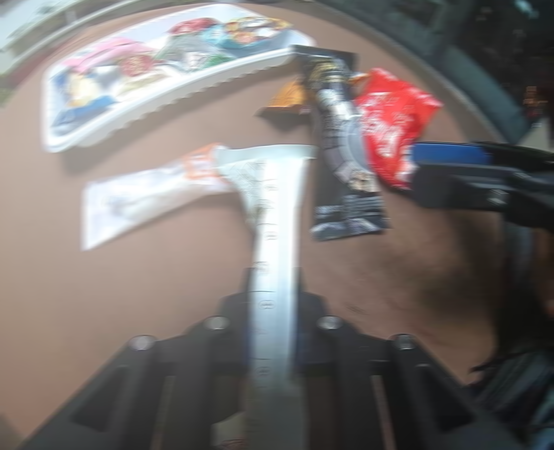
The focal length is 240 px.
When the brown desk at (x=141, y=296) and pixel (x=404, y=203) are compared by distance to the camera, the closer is the brown desk at (x=141, y=296).
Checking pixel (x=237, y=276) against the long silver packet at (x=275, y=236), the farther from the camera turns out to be pixel (x=237, y=276).
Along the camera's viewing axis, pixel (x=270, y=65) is 22 cm out.
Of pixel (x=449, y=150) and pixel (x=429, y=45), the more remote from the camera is pixel (x=429, y=45).
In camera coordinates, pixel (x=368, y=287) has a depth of 15 cm.
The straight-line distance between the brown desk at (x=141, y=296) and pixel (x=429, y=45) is 262 cm.
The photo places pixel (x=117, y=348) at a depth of 11 cm.
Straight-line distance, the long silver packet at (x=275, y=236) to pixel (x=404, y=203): 14 cm.
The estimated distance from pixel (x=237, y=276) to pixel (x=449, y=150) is 16 cm.
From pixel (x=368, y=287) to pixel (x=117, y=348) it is 16 cm.
